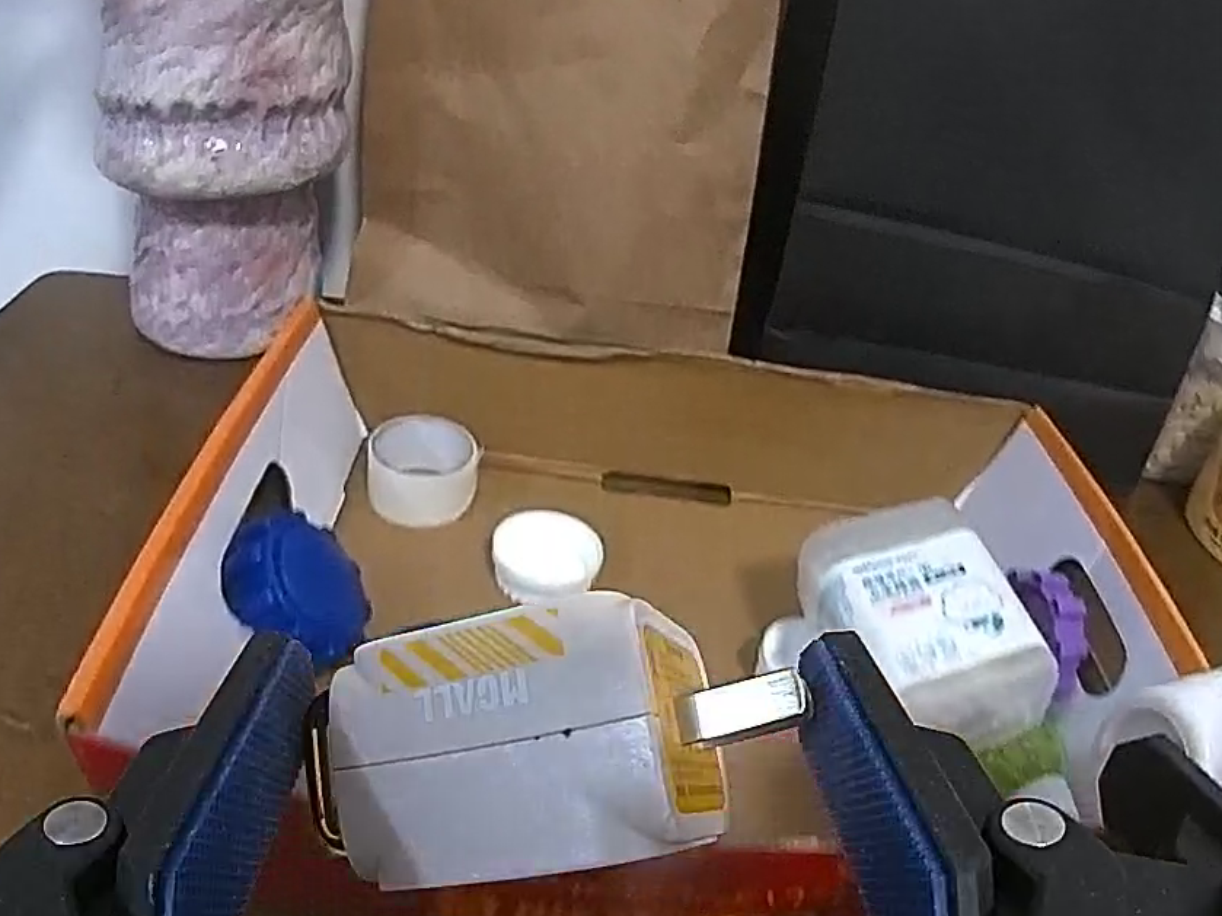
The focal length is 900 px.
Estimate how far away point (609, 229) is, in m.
0.43
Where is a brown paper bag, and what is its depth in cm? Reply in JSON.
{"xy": [570, 26], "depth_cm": 39.6}
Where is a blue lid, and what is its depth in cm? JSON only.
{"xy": [286, 578], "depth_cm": 26.1}
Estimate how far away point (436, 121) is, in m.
0.43
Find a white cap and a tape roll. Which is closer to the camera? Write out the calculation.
White cap: at (545, 552), depth ≈ 32.6 cm
Tape roll: at (415, 460), depth ≈ 36.0 cm
Comparison: 32.6 < 36.0
Closer to the camera: white cap
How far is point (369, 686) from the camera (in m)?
0.10
